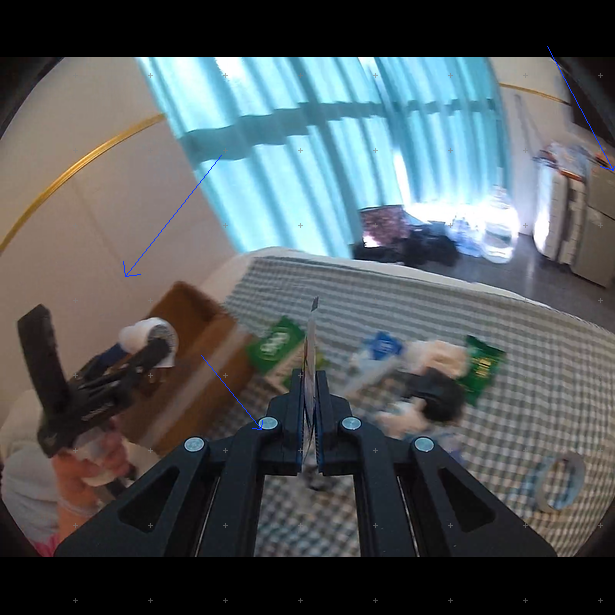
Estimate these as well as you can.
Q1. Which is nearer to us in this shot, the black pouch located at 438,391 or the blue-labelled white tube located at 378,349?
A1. The black pouch

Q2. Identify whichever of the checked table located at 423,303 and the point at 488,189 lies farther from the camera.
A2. The point at 488,189

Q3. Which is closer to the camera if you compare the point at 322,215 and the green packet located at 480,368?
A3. The green packet located at 480,368

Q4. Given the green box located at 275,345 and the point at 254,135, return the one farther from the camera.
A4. The point at 254,135

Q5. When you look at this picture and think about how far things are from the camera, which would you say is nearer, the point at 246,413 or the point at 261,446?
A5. The point at 261,446

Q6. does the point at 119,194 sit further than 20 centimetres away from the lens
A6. Yep

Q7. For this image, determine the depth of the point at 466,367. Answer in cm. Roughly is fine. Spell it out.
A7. Twenty-six centimetres

